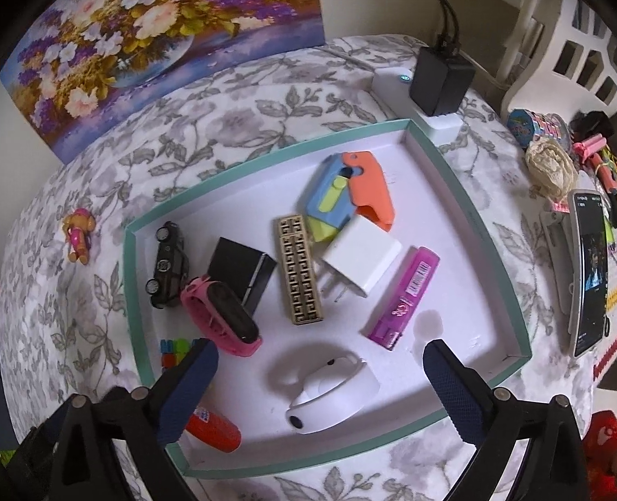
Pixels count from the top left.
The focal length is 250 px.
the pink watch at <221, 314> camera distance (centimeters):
14.2
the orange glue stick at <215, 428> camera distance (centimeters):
13.3
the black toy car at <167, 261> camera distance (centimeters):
17.7
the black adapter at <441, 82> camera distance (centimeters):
15.7
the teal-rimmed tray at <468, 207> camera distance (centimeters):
17.0
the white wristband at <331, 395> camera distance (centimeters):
11.9
